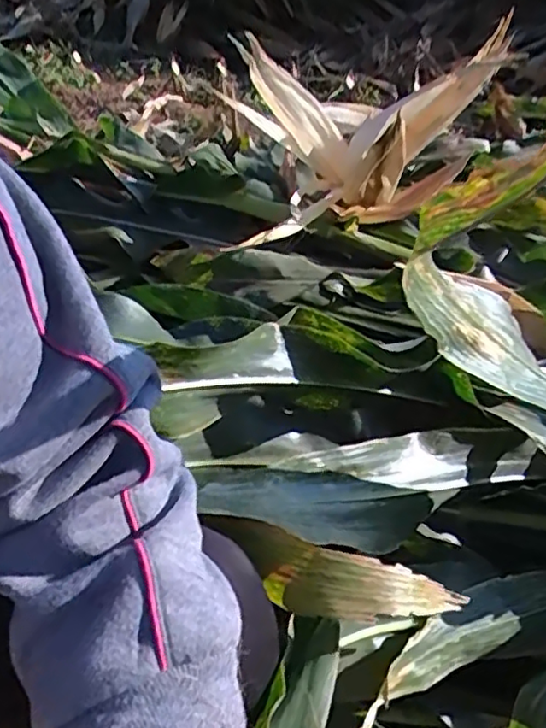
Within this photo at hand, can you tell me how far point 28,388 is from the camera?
0.249 metres

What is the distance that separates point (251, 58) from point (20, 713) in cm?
85.0

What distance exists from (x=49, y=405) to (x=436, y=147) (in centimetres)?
188.5

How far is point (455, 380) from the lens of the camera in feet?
1.970

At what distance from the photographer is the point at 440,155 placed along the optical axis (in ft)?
6.187

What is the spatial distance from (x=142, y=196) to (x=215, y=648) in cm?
80.3

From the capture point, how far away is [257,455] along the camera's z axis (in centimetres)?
57.4

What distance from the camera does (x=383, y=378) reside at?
1.937 feet

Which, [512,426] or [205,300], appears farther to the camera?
[205,300]

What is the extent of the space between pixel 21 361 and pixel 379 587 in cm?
26.1

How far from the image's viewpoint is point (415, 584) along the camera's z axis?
0.413 metres

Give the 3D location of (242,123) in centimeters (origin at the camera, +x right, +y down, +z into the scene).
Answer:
(-10.4, -81.6, 214.8)

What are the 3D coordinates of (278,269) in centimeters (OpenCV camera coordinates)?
(0.6, -11.6, 77.9)

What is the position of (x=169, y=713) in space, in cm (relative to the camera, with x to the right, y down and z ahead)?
(-3.8, 13.0, 23.8)

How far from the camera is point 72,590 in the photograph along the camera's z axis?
0.825ft

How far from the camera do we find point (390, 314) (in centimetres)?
79.7

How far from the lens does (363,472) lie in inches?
20.39

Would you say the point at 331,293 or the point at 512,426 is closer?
the point at 512,426

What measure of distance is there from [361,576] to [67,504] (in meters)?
0.203

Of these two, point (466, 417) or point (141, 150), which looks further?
point (141, 150)

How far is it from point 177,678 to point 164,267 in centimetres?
68.1

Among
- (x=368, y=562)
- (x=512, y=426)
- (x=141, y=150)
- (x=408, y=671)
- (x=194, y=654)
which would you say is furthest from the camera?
(x=141, y=150)

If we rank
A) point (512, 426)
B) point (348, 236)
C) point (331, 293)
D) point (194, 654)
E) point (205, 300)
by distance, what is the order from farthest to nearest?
point (348, 236)
point (331, 293)
point (205, 300)
point (512, 426)
point (194, 654)
